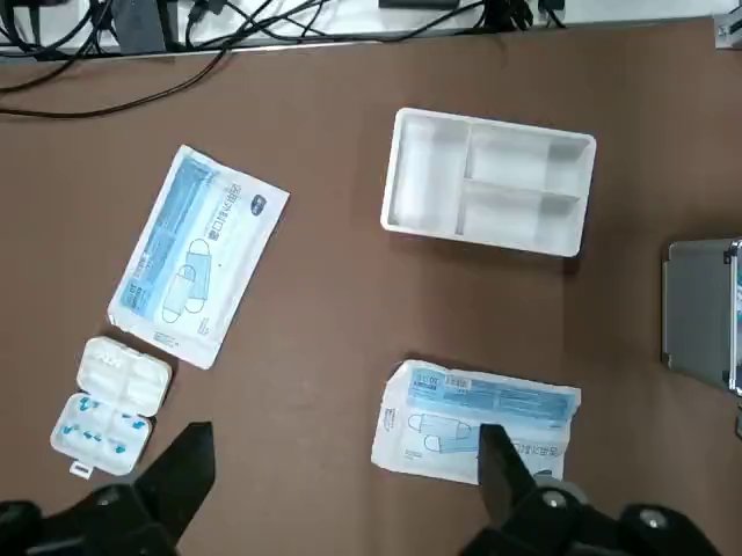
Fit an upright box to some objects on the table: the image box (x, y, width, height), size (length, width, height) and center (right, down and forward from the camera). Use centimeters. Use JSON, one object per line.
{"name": "white compartment tray", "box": [381, 108, 215, 149], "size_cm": [23.7, 14.5, 2.7], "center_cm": [13.9, -11.4, 54.4]}

